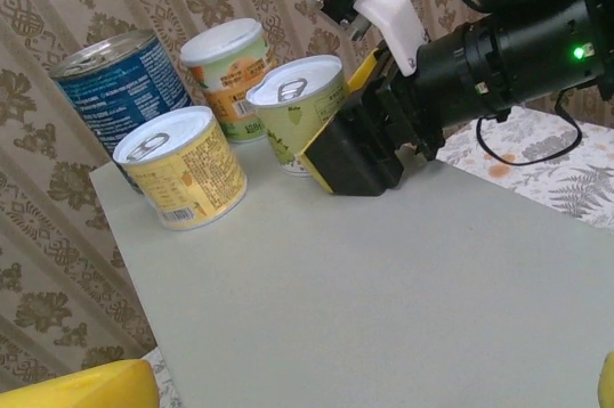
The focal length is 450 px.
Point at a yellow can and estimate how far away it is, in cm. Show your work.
Location: (178, 157)
Edge pixels: (141, 191), (229, 145)
Span in the image = √((229 - 141)² + (191 - 145)²) = 99 px
Real span ≈ 6.8 cm
Depth = focal length · real span / span in the image = 450 · 6.8 / 99 = 30.9 cm
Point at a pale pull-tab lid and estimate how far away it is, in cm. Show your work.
Location: (290, 89)
Edge pixels: (279, 94), (306, 85)
Span in the image = √((306 - 279)² + (94 - 85)²) = 28 px
Real span ≈ 2.0 cm
Depth = focal length · real span / span in the image = 450 · 2.0 / 28 = 32.1 cm
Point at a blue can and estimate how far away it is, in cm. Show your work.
Location: (120, 82)
Edge pixels: (78, 113), (167, 56)
Span in the image = √((167 - 78)² + (113 - 56)²) = 106 px
Real span ≈ 8.1 cm
Depth = focal length · real span / span in the image = 450 · 8.1 / 106 = 34.4 cm
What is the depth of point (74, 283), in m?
0.64
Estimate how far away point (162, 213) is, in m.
0.32
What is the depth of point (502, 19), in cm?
24.4
